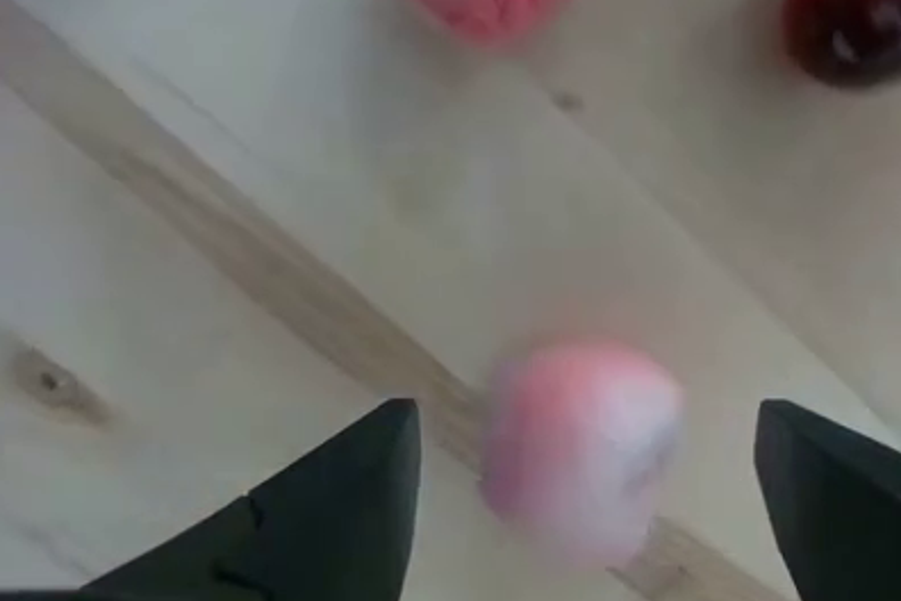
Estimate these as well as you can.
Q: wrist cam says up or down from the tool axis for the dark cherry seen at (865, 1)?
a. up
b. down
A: a.
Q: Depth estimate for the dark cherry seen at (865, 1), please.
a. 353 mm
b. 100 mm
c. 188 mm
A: b.
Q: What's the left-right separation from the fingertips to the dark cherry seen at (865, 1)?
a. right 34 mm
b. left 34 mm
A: a.
